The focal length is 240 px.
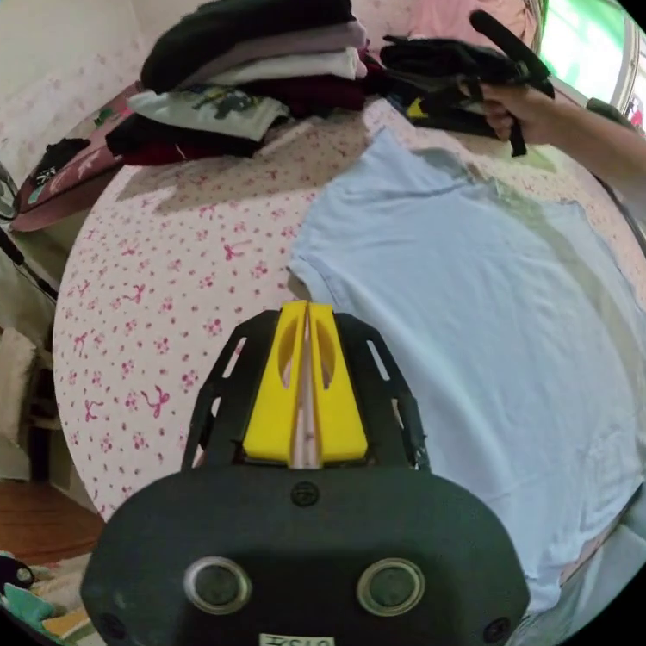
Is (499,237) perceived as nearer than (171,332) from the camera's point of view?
No

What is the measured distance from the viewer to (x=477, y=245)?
0.817 feet

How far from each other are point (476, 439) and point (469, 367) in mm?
64

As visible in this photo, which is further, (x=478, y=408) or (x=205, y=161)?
(x=205, y=161)

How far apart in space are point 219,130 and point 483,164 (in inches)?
17.65

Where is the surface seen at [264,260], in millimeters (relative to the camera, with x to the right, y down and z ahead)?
(-61, -65, 244)

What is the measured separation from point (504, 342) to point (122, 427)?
384 mm

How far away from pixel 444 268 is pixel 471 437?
0.167 metres

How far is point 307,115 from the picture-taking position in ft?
1.239

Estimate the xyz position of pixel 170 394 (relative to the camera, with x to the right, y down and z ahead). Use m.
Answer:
(-0.139, 0.067, 0.190)

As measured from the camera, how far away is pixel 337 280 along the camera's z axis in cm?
23.2

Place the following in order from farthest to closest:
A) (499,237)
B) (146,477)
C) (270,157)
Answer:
(270,157) → (499,237) → (146,477)

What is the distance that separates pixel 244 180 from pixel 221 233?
0.109 m

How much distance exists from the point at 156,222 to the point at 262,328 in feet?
1.030

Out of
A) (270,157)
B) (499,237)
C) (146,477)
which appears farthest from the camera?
(270,157)

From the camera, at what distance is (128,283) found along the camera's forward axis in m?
0.239

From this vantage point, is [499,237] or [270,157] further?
[270,157]

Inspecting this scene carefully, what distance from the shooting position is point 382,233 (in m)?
0.255

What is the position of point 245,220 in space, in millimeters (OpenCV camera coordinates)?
(-94, -124, 269)

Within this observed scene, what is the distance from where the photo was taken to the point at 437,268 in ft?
0.776

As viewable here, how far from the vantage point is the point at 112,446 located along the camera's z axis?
16.6cm

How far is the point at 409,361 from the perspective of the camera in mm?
201

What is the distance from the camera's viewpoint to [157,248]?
0.850 feet
